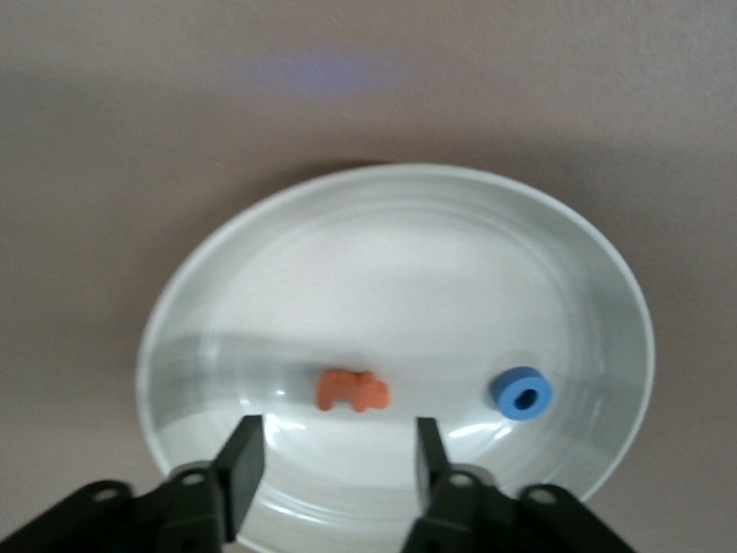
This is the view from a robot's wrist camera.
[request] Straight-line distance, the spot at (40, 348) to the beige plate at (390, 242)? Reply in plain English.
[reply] Just about 5.9 inches.
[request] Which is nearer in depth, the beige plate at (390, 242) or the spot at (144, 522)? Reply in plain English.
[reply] The spot at (144, 522) is closer.
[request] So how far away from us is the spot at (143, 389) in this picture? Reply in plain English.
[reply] 6.4 inches.
